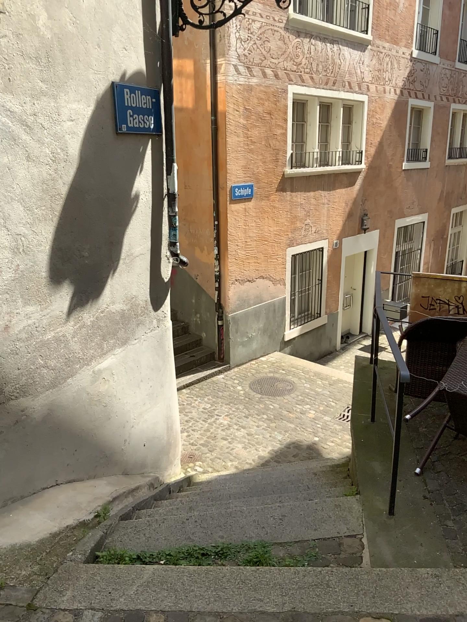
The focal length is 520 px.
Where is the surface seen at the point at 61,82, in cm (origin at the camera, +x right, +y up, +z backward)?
(-94, 123, -282)

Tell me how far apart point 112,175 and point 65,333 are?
1.05 m

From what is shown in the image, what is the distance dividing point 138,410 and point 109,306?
94cm

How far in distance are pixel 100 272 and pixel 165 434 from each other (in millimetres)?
1677

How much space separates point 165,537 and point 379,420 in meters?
2.02

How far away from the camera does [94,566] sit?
7.95 feet

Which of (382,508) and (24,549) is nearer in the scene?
(24,549)

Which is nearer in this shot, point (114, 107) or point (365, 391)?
point (114, 107)

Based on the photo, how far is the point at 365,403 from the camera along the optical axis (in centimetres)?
423

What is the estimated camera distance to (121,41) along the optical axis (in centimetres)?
324

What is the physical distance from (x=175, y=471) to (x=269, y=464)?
82cm

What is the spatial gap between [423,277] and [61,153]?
3.30m

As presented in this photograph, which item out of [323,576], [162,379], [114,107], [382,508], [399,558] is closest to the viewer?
[323,576]

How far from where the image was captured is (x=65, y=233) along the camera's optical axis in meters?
2.99

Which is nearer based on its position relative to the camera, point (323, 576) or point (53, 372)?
point (323, 576)

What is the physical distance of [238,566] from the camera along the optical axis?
2.46 metres

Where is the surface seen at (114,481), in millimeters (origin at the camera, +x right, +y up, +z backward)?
(-824, -1180, -3551)

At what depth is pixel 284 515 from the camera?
2.94 m

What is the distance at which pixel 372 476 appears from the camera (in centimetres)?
333

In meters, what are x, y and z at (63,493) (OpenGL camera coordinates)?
(-1.05, -1.13, -3.17)

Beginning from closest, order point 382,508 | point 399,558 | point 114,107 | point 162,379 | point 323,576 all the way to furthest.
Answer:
point 323,576
point 399,558
point 382,508
point 114,107
point 162,379

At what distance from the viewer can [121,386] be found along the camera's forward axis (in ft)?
12.3

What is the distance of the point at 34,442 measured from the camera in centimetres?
303
